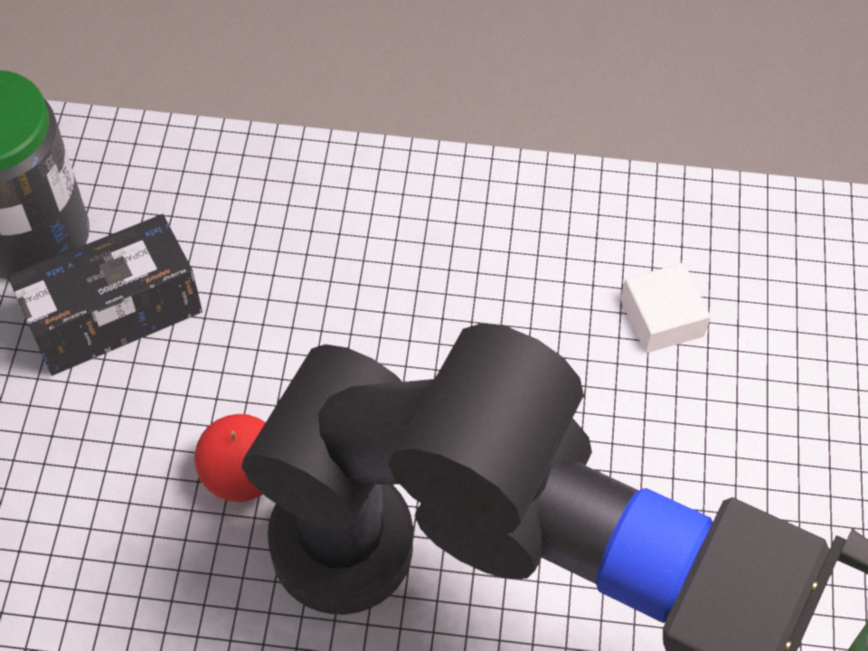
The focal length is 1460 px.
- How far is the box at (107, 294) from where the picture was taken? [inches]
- The box at (107, 294) lies at roughly 40.3 inches from the camera.
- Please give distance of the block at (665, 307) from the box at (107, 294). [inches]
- In the real scene, the block at (665, 307) and the box at (107, 294) are separated by 15.7 inches, point to point.
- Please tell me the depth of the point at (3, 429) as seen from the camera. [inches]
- The point at (3, 429) sits 40.6 inches from the camera.
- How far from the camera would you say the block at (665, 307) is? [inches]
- From where the picture was taken, the block at (665, 307) is about 41.6 inches away.
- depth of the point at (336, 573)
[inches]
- Relative to the camera, the point at (336, 573) sits at a depth of 37.1 inches.
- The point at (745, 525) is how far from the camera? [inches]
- The distance between the lens and the point at (745, 525) is 30.0 inches.
